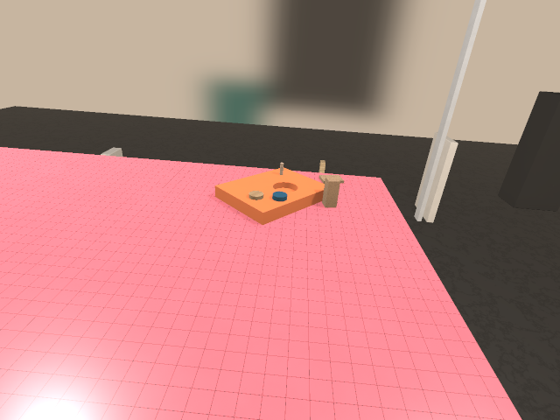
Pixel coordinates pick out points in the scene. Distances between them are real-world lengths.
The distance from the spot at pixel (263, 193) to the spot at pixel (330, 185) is 13.3 centimetres.
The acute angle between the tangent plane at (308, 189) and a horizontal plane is 0 deg.
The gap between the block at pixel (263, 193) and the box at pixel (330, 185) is 0.6 centimetres.
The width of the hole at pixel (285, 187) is 5.3 centimetres.
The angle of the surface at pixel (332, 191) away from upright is 0 deg.
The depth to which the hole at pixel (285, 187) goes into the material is 1.3 centimetres.
